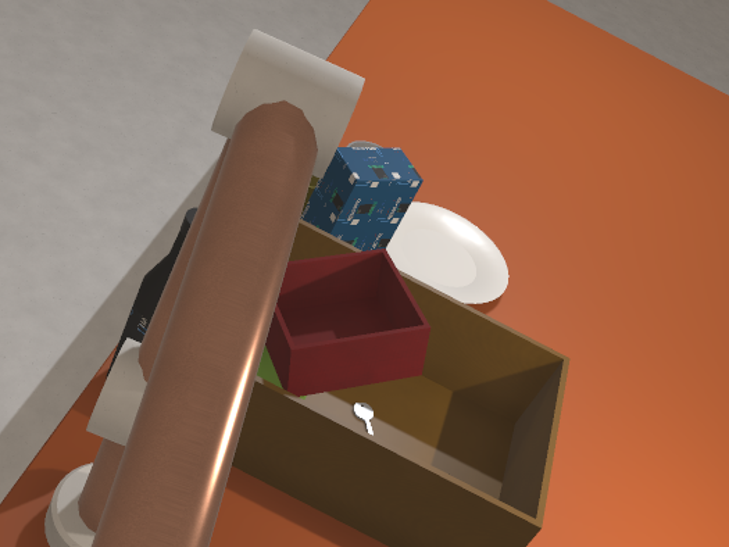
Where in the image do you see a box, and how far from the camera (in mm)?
[364, 196], 1258 mm

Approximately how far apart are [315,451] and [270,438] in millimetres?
46

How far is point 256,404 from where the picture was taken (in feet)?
3.398

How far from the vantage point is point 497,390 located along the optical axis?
128.0cm

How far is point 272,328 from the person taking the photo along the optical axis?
1.079m

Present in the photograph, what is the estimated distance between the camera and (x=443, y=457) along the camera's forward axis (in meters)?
1.213

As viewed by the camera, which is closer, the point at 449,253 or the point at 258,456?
the point at 258,456

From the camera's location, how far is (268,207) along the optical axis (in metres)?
0.701

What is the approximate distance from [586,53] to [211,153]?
1.013 metres

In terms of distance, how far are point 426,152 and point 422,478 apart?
29.42 inches

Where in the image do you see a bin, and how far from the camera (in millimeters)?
(345,311), 1169 millimeters

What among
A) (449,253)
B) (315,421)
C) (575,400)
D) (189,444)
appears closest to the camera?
(189,444)

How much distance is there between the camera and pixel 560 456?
1296 mm

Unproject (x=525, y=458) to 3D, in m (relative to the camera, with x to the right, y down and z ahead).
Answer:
(0.172, 0.198, 1.177)

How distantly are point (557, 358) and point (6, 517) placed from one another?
61.0 cm

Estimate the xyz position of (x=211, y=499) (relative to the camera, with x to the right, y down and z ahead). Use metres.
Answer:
(-0.084, 0.124, 0.604)

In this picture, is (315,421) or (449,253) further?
(449,253)

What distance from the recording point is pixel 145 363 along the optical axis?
0.837m

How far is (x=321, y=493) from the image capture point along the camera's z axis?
1080mm

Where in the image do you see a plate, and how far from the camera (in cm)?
(449,254), 149.5 cm
